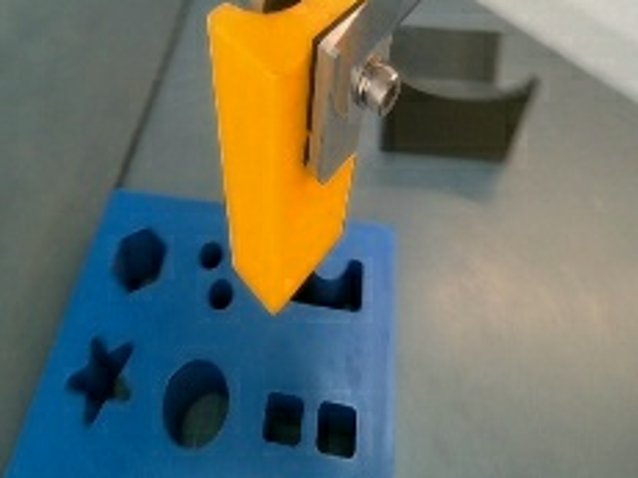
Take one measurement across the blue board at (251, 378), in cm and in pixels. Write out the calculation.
Actual size ≈ 22.8 cm
Edges: (42, 378), (390, 378)
Size in pixels = 390 - 42 = 348 px
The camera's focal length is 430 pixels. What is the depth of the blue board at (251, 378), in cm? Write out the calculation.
Distance from the camera = focal length · actual size / size in pixels = 430 · 22.8 / 348 = 28.2 cm
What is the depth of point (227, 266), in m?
0.317
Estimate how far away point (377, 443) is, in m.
0.255
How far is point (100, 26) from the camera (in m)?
0.439
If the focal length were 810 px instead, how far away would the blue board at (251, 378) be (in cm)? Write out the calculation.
Distance from the camera = focal length · actual size / size in pixels = 810 · 22.8 / 348 = 53.1 cm
